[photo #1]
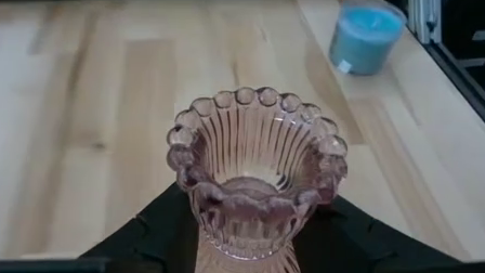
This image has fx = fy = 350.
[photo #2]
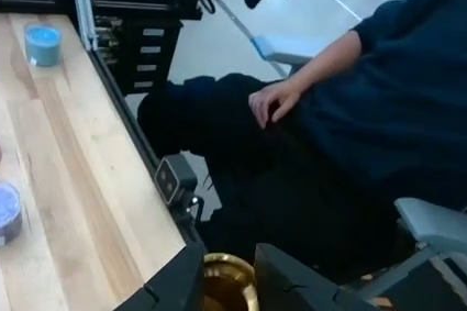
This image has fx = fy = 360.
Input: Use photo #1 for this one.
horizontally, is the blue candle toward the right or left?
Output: right
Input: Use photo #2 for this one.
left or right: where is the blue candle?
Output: left
